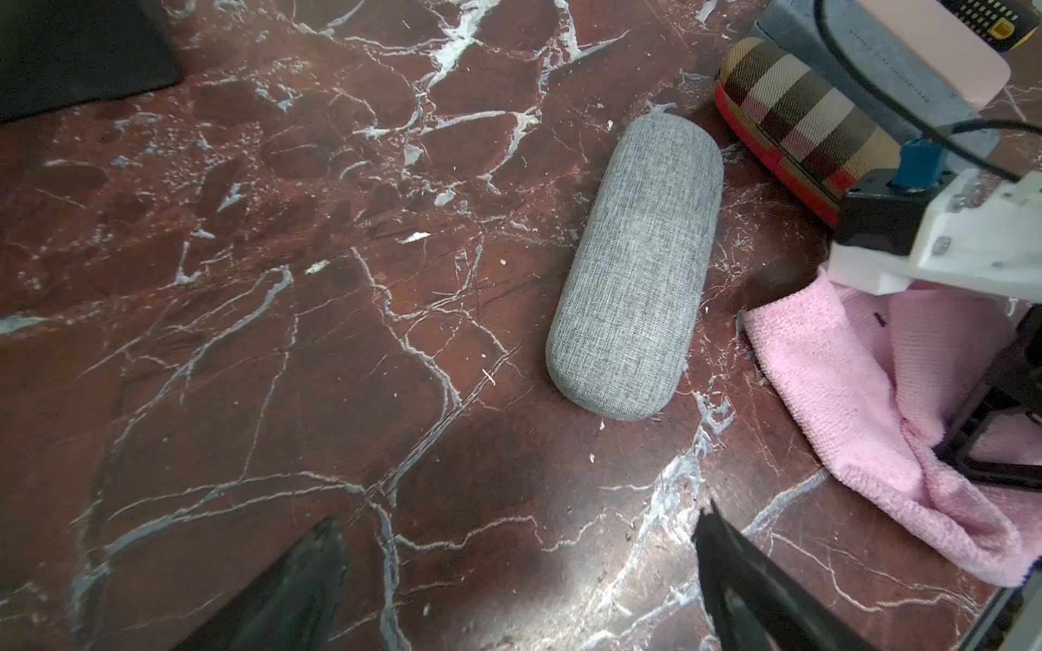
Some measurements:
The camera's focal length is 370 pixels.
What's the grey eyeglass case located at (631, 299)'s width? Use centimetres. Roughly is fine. Best guess: 6 cm.
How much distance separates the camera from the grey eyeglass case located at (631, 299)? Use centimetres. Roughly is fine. About 16 cm.
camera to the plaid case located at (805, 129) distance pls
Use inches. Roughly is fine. Roughly 8 in.
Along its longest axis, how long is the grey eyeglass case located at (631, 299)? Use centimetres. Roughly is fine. 16 cm end to end.
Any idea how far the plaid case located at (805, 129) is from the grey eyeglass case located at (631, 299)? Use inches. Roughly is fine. Straight line: 6 in.
